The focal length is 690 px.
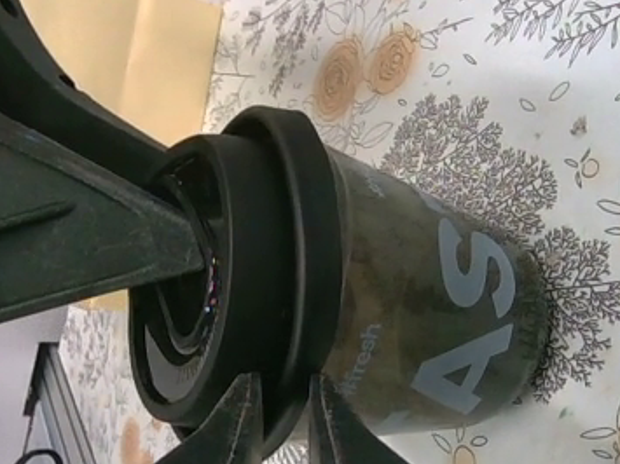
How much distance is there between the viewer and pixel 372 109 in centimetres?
30.2

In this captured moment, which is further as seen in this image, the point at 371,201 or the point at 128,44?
the point at 128,44

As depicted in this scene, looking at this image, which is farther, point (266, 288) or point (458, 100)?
point (458, 100)

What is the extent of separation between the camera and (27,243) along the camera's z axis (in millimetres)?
176

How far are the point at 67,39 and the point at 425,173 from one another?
0.262 m

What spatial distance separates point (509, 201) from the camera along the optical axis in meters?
0.227

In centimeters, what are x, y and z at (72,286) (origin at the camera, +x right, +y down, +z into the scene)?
(-6.1, 1.4, 17.5)

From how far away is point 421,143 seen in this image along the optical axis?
0.885ft

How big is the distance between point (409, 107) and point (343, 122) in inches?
1.82

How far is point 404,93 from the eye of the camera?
28.6cm

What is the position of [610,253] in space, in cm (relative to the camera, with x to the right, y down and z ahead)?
(8.3, 0.6, 19.1)

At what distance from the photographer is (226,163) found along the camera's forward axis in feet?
0.480

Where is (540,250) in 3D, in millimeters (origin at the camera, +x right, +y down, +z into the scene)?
(70, 6, 212)

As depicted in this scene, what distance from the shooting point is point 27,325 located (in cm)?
73.4

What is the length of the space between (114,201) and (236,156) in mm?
41

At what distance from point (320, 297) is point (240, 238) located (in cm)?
2.0

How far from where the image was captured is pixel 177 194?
172mm

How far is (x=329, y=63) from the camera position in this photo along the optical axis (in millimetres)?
341

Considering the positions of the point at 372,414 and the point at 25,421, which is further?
the point at 25,421

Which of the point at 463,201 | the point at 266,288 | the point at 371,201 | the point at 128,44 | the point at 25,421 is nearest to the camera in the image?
the point at 266,288

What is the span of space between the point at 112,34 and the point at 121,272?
30.2 cm

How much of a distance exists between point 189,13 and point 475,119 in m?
0.273

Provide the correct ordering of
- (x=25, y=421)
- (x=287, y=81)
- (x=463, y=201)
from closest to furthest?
1. (x=463, y=201)
2. (x=287, y=81)
3. (x=25, y=421)
